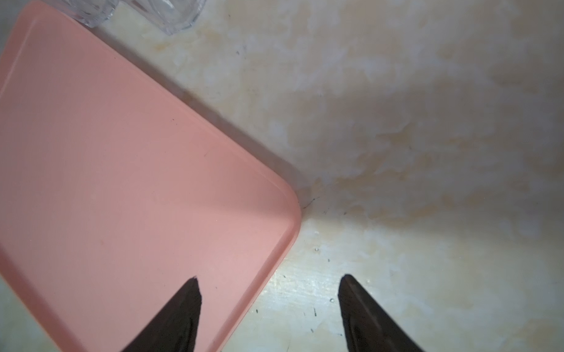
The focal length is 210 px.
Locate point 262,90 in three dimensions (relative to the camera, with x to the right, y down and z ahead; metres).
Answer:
(-0.018, -0.070, 0.178)

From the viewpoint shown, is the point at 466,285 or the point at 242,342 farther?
the point at 242,342

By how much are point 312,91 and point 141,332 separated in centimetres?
17.0

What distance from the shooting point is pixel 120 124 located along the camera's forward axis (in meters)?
0.201

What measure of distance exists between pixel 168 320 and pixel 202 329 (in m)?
0.154

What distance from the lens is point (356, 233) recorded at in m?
0.167

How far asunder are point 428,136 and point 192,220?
206 mm

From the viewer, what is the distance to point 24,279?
0.226 meters

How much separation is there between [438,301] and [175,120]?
0.841 ft

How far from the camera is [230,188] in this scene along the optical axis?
0.183 metres

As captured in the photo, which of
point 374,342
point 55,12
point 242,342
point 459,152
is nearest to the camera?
point 374,342

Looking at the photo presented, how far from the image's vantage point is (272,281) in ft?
0.585

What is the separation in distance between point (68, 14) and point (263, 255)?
1.067ft

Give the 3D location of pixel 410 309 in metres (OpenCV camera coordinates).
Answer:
(0.094, 0.092, 0.162)

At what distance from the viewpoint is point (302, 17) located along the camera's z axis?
6.84 inches

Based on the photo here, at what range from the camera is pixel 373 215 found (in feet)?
0.542

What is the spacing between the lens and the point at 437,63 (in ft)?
0.512

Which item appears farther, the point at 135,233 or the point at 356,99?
the point at 135,233

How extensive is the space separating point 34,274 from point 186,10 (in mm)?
323

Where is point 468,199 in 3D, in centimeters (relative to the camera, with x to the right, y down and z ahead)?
(13.1, 1.5, 15.4)

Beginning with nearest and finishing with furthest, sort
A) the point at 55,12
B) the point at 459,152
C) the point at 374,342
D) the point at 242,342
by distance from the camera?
the point at 374,342, the point at 459,152, the point at 242,342, the point at 55,12

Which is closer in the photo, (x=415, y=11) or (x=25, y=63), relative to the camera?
(x=415, y=11)

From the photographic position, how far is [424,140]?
15.9 centimetres
